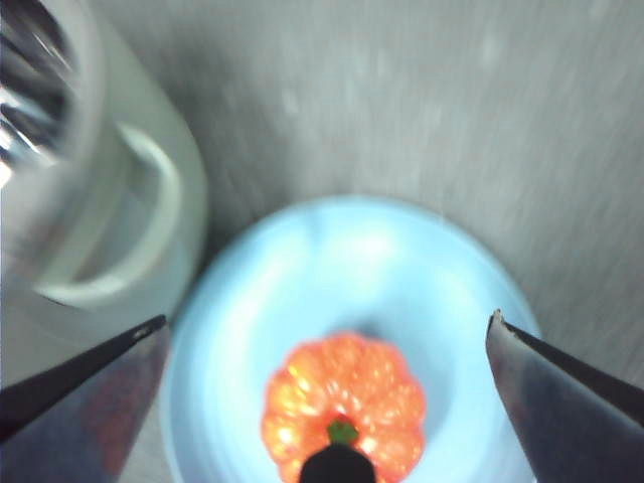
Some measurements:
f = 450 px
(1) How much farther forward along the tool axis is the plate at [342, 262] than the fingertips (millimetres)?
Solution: 142 mm ahead.
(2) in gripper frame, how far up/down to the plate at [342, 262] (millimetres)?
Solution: You'd move 42 mm down.
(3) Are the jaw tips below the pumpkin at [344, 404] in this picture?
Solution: No.
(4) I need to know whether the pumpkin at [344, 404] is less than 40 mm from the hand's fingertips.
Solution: No.
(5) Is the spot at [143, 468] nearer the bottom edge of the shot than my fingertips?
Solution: Yes.
